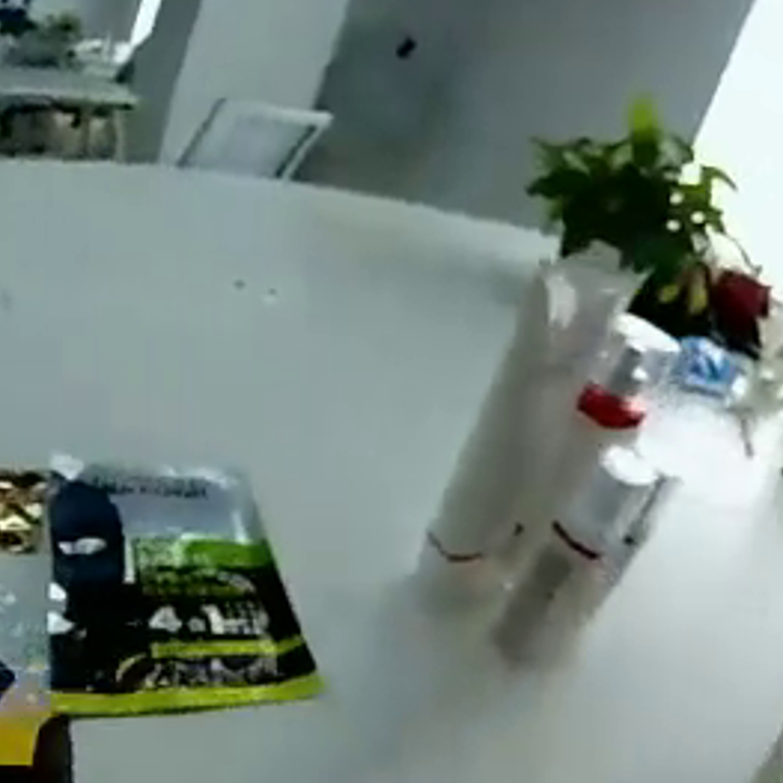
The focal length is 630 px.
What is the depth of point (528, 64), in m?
2.407
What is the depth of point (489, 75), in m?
2.535
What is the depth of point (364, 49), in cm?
294.2
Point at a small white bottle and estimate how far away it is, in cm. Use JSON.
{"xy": [558, 596], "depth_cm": 28.7}
